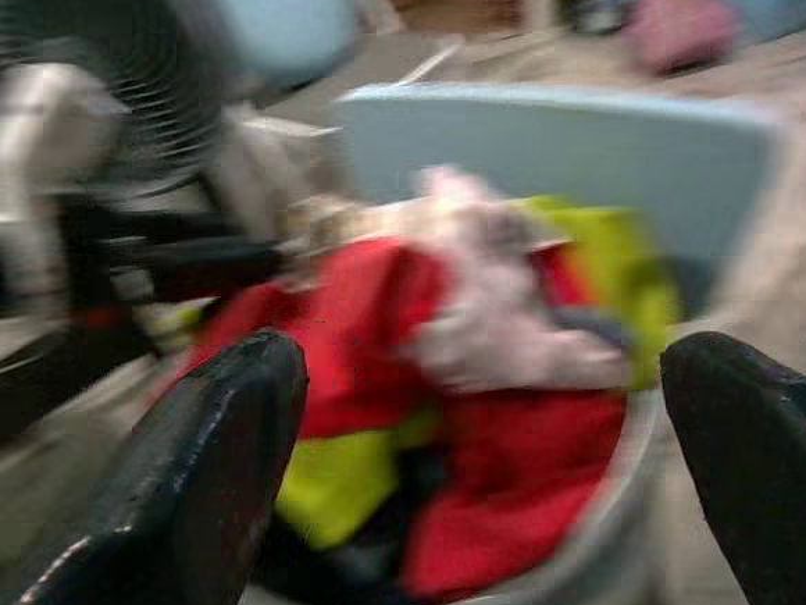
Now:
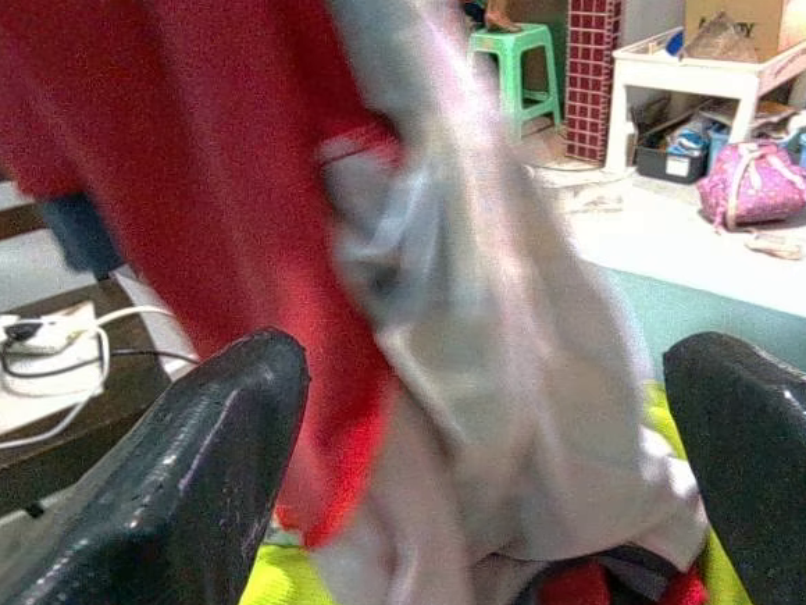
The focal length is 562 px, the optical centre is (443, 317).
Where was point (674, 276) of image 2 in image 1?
[565, 96]
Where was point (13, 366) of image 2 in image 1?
out of view
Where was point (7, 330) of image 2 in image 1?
out of view
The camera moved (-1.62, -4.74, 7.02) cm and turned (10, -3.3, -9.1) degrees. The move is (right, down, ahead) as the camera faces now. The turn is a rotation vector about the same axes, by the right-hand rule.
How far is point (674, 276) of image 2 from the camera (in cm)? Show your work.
In image 1: (565, 96)
Lens distortion: small
Corrected for the turn = (565, 96) rotated by (-10, 3.3, 9.1) degrees = (617, 224)
Shift in x = 617 − 674 = -57 px
Pixels from centre = 617 − 443 = 174 px
Depth = (focal length × move right − pixels from centre × move ahead) ÷ shift = (562 × (-1.62) − 174 × 7.02) ÷ (-57) = (-910.44 − 1221.48) ÷ (-57) = -2131.92 ÷ (-57) = 37.4 cm
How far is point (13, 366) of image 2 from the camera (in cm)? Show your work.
In image 1: out of view, so can't triangulate
Depth by eye ≈ 77.9 cm
